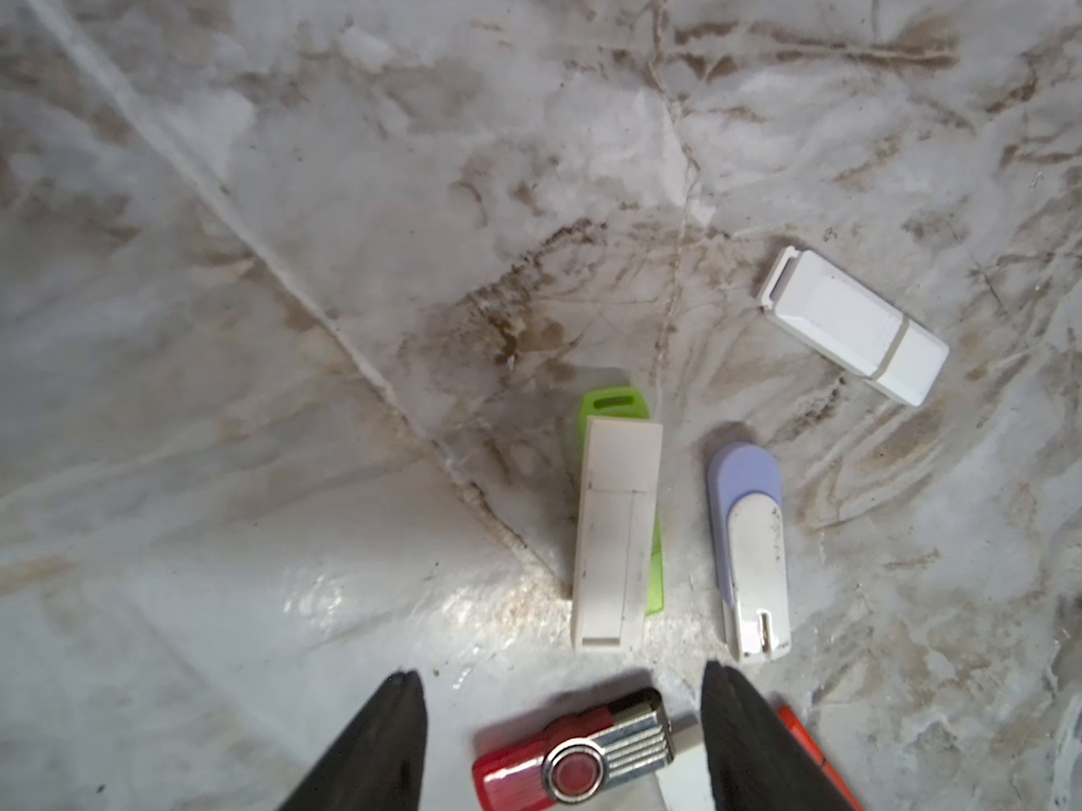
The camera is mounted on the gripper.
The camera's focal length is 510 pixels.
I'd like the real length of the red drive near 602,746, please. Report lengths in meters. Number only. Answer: 0.054
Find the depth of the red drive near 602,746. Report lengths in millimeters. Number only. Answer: 138
